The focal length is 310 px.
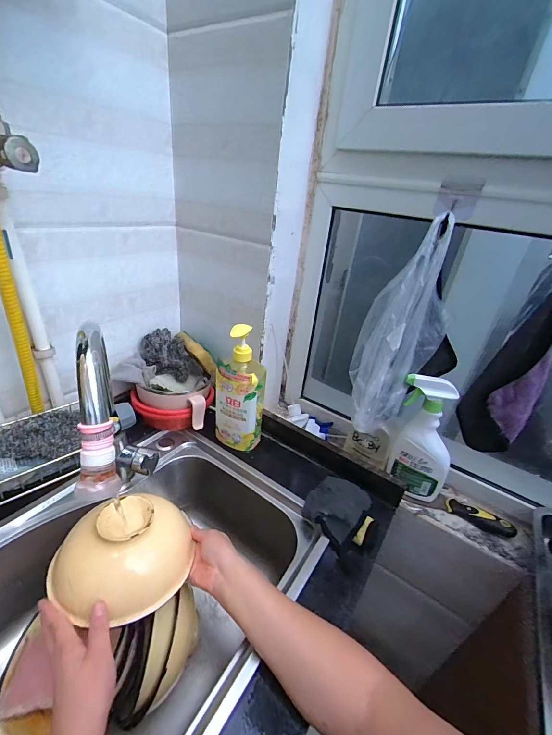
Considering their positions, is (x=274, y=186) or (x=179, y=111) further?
(x=179, y=111)

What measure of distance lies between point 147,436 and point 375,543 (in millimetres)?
495

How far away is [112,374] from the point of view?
0.638 m

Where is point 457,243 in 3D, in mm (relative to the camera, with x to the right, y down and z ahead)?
(446, -304, 769)

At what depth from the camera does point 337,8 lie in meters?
0.472

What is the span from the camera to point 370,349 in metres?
0.553

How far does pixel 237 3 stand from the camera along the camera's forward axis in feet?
1.508

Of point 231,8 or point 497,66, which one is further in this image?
point 497,66

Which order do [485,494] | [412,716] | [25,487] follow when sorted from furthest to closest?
[485,494], [25,487], [412,716]

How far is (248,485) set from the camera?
600 millimetres

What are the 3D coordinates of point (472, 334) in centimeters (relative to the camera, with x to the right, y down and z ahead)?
(63.1, -10.7, 100.8)

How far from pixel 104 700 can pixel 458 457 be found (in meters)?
0.813

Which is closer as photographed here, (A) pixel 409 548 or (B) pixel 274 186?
(B) pixel 274 186

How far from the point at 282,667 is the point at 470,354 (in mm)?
980

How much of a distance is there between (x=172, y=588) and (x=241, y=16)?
2.698ft

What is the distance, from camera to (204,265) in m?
0.683

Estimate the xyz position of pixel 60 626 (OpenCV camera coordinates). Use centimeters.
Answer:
(-24.1, 29.0, 35.1)

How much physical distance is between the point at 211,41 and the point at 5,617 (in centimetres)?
98.7

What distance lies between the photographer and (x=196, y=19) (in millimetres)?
500

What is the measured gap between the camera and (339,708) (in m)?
0.311

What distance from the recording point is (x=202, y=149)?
0.585 metres

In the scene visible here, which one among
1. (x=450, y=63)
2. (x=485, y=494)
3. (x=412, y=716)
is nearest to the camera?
(x=412, y=716)

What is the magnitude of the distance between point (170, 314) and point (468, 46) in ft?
3.073
